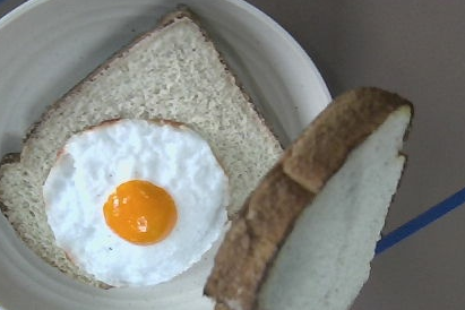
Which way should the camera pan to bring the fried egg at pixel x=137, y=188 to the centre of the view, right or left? Left
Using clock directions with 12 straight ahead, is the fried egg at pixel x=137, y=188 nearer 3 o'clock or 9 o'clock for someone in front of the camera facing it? 3 o'clock
